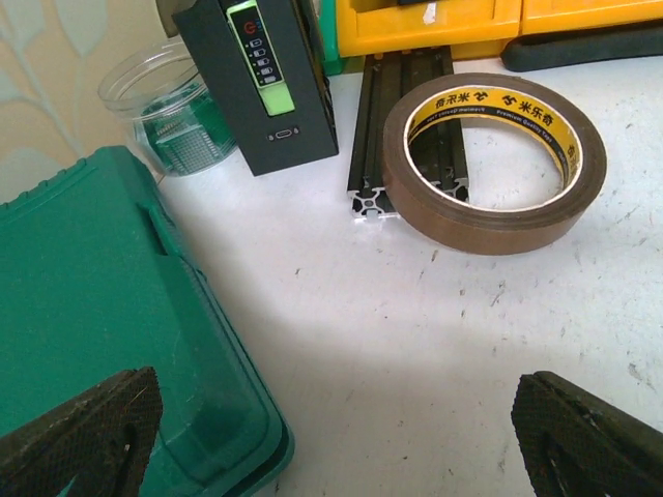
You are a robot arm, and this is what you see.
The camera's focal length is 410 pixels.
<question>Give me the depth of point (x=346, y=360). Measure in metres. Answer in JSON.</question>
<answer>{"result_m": 0.168}</answer>
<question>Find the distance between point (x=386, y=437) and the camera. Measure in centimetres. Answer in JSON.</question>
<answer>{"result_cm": 14.5}</answer>
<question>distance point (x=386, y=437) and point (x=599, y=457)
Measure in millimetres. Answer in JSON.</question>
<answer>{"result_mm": 91}</answer>
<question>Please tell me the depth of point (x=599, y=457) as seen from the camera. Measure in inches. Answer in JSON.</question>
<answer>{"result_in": 2.5}</answer>
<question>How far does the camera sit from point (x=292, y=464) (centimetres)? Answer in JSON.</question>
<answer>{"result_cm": 14.8}</answer>
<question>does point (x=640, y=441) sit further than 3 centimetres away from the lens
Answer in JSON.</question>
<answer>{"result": true}</answer>
